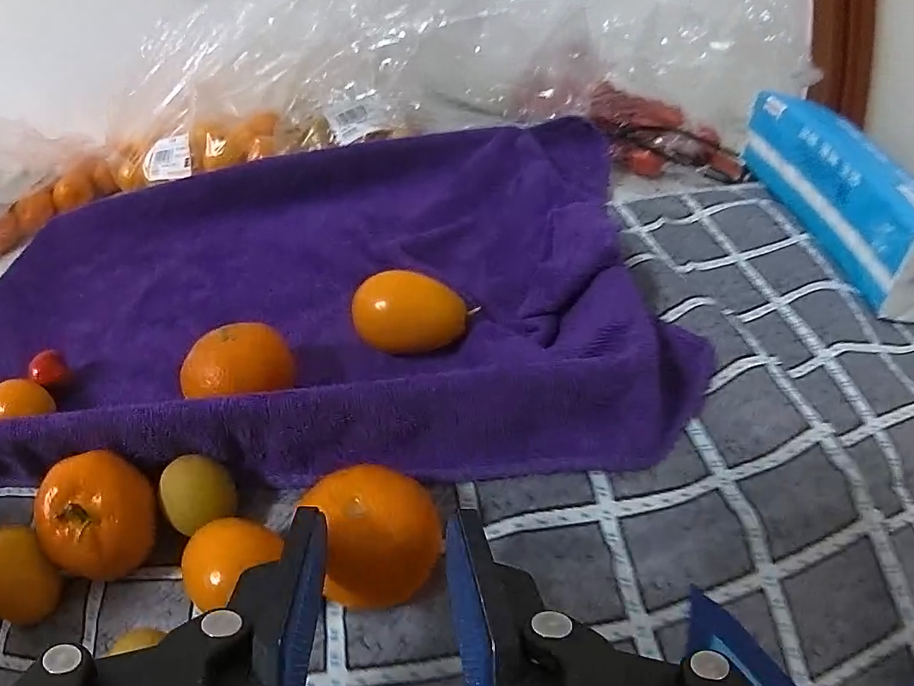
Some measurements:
Using column numbers that increase to the right, is the column of the tiny red fruit near (48, 368) the bigger number compared with the yellow-green fruit near (197, 493)? Answer: no
If they were matching objects, which would take up fewer pixels in this wrist-camera shot, the tiny red fruit near (48, 368) or the large orange near (377, 561)? Answer: the tiny red fruit
If the tiny red fruit near (48, 368) started tipping sideways toward the large orange near (377, 561), which side of the tiny red fruit near (48, 368), right or left as the camera sees it, would need a brace? Answer: right
To keep a napkin apart from the yellow-green fruit near (197, 493), which side of the photo, right or left, should it be placed on? Answer: right
If this photo were printed on thin paper and viewed from the front, which side would the purple towel near (291, 235) be on, left or right? Answer: left
